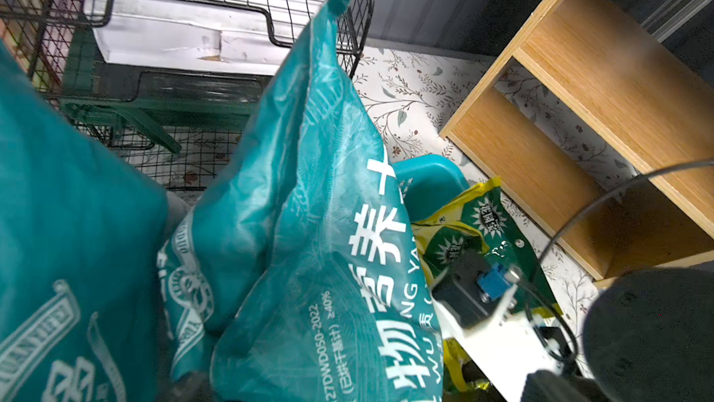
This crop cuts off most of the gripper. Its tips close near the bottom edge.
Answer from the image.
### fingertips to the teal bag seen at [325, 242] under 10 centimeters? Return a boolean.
true

